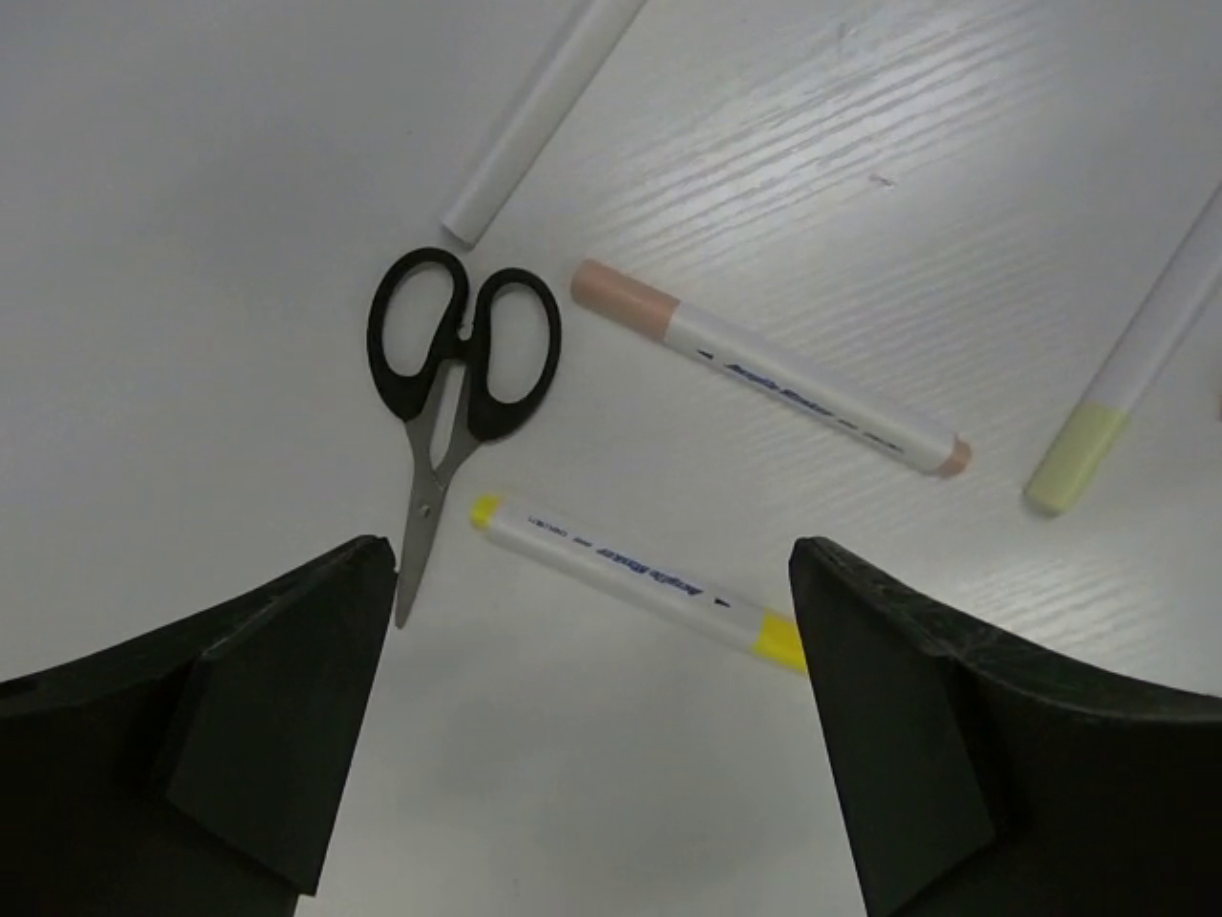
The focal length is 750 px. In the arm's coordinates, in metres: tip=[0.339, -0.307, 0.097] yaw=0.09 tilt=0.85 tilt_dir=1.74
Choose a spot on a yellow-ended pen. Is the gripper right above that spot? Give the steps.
Yellow-ended pen: at (636, 581)
Where the gripper would land: (620, 513)
Offset right in the picture ≈ 0.004 m
Offset up in the picture ≈ -0.020 m
Picture right, in the arm's axes = (cos(yaw), sin(yaw)) = (cos(0.09), sin(0.09)) = (0.996, 0.090)
Picture up, in the arm's axes = (-sin(yaw), cos(yaw)) = (-0.090, 0.996)
Move = offset right · picture right + offset up · picture up = 0.004 · (0.996, 0.090) + (-0.020) · (-0.090, 0.996) = (0.006, -0.020) m
Goal = tip + move = (0.339, -0.307) + (0.006, -0.020) = (0.345, -0.327) m
Distance to move = √(0.006² + (-0.020)²) = 0.021 m
Lined up (within 0.02 m)? 0.021 ≥ 0.02, so no
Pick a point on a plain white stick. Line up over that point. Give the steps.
Plain white stick: at (545, 115)
Where the gripper would land: (620, 513)
Offset right in the picture ≈ -0.020 m
Offset up in the picture ≈ 0.113 m
Picture right, in the arm's axes = (cos(yaw), sin(yaw)) = (cos(0.09), sin(0.09)) = (0.996, 0.090)
Picture up, in the arm's axes = (-sin(yaw), cos(yaw)) = (-0.090, 0.996)
Move = offset right · picture right + offset up · picture up = -0.020 · (0.996, 0.090) + 0.113 · (-0.090, 0.996) = (-0.030, 0.111) m
Goal = tip + move = (0.339, -0.307) + (-0.030, 0.111) = (0.309, -0.196) m
Distance to move = √((-0.030)² + 0.111²) = 0.115 m
Lined up to begin with (within 0.02 m)? 0.115 ≥ 0.02, so no
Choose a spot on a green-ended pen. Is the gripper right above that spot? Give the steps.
Green-ended pen: at (1137, 373)
Where the gripper would land: (620, 513)
Offset right in the picture ≈ 0.141 m
Offset up in the picture ≈ 0.038 m
Picture right, in the arm's axes = (cos(yaw), sin(yaw)) = (cos(0.09), sin(0.09)) = (0.996, 0.090)
Picture up, in the arm's axes = (-sin(yaw), cos(yaw)) = (-0.090, 0.996)
Move = offset right · picture right + offset up · picture up = 0.141 · (0.996, 0.090) + 0.038 · (-0.090, 0.996) = (0.137, 0.051) m
Goal = tip + move = (0.339, -0.307) + (0.137, 0.051) = (0.476, -0.256) m
Distance to move = √(0.137² + 0.051²) = 0.146 m
Lined up (within 0.02 m)? 0.146 ≥ 0.02, so no
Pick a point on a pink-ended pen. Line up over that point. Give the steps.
Pink-ended pen: at (764, 367)
Where the gripper would land: (620, 513)
Offset right in the picture ≈ 0.041 m
Offset up in the picture ≈ 0.041 m
Picture right, in the arm's axes = (cos(yaw), sin(yaw)) = (cos(0.09), sin(0.09)) = (0.996, 0.090)
Picture up, in the arm's axes = (-sin(yaw), cos(yaw)) = (-0.090, 0.996)
Move = offset right · picture right + offset up · picture up = 0.041 · (0.996, 0.090) + 0.041 · (-0.090, 0.996) = (0.037, 0.045) m
Goal = tip + move = (0.339, -0.307) + (0.037, 0.045) = (0.376, -0.262) m
Distance to move = √(0.037² + 0.045²) = 0.058 m
Lined up to begin with (within 0.02 m)? 0.058 ≥ 0.02, so no
